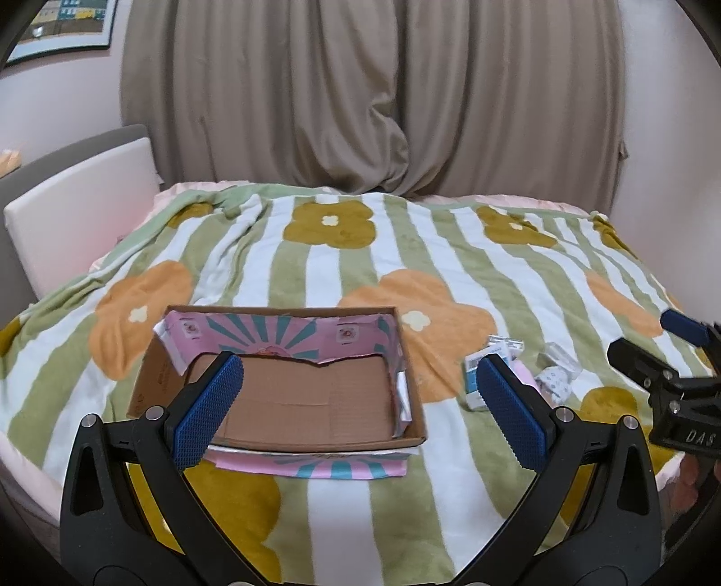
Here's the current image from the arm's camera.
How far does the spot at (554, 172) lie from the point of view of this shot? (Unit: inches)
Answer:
36.2 inches
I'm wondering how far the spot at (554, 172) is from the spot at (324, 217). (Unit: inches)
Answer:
38.9 inches
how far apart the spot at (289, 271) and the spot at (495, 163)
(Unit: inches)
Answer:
35.2 inches
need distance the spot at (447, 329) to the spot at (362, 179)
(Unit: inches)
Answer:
23.4 inches
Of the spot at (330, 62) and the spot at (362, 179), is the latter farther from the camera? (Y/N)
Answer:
Y
